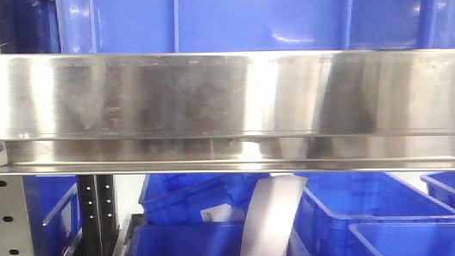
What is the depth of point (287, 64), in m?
0.340
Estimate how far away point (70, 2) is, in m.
0.342
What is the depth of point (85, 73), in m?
0.342
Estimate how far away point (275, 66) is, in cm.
34.1
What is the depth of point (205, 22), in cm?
34.6
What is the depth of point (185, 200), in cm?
99.3
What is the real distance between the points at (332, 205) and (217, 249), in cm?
63.8
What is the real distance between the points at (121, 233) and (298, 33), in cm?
105.1
